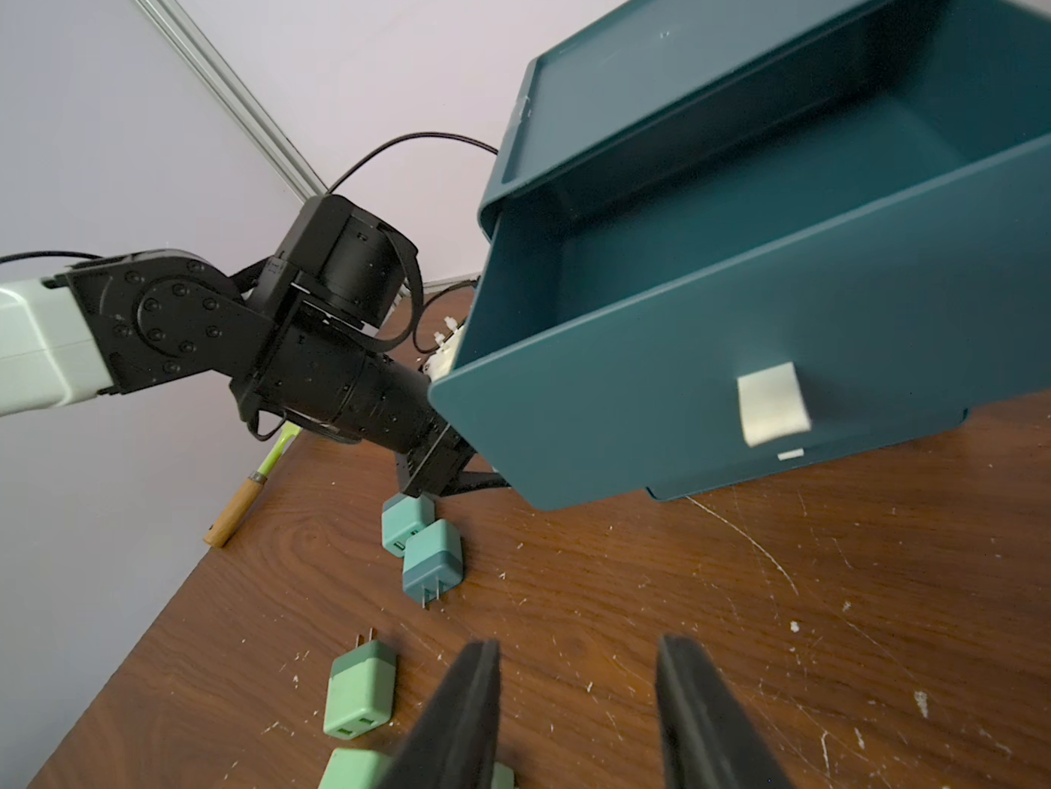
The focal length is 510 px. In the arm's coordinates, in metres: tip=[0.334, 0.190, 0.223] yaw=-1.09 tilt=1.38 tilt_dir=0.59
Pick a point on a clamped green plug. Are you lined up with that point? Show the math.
Clamped green plug: pixel (364, 669)
Going straight down, the gripper lands at: (553, 669)
Gap right in the image ≈ -0.241 m
Gap up in the image ≈ 0.110 m
Image right, in the arm's axes = (cos(yaw), sin(yaw)) = (cos(-1.09), sin(-1.09)) = (0.462, -0.887)
Image up, in the arm's axes = (-sin(yaw), cos(yaw)) = (0.887, 0.462)
Move = gap right × image right + gap up × image up = -0.241 × (0.462, -0.887) + 0.110 × (0.887, 0.462) = (-0.014, 0.265) m
New position = tip + move = (0.334, 0.190) + (-0.014, 0.265) = (0.320, 0.455) m
Length of the move = √((-0.014)² + 0.265²) = 0.265 m
Lined up (within 0.02 m)? 0.265 ≥ 0.02, so no
